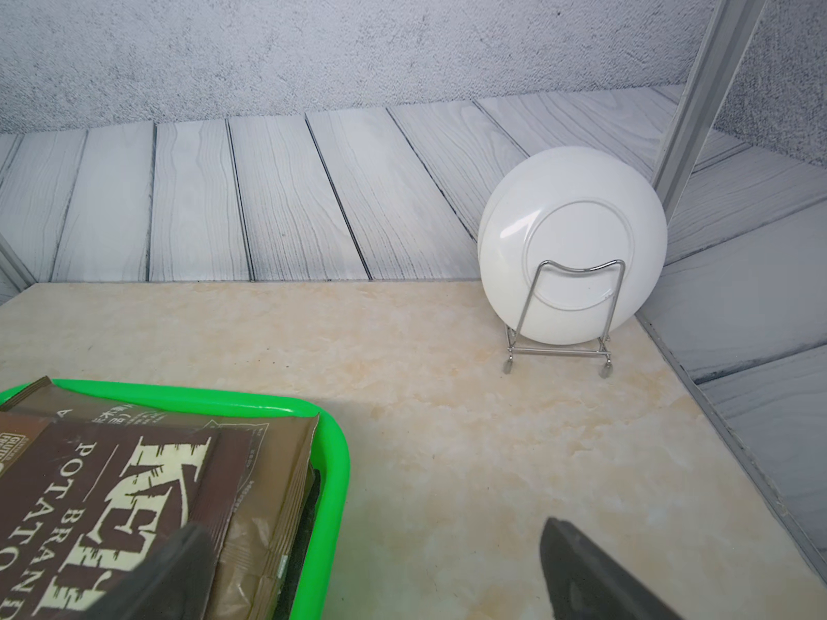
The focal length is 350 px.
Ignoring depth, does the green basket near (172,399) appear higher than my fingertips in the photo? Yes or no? yes
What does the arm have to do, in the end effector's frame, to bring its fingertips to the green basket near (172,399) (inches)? 7.2 in to the left, then 3.9 in down, then 7.3 in forward
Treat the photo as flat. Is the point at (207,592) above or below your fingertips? below
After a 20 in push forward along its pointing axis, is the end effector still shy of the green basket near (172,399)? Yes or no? no
